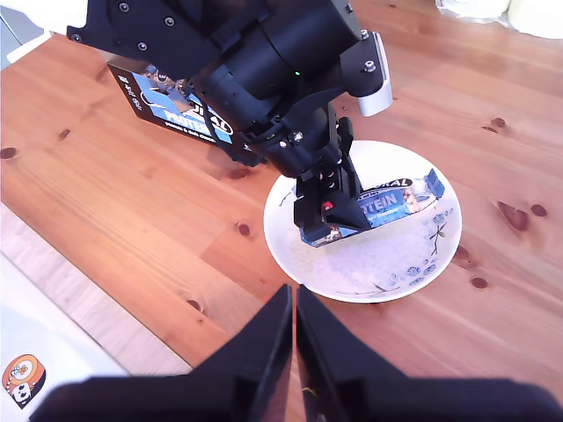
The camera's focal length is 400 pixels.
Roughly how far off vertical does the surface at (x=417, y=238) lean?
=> 83°
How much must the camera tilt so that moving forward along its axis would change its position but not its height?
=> 55°
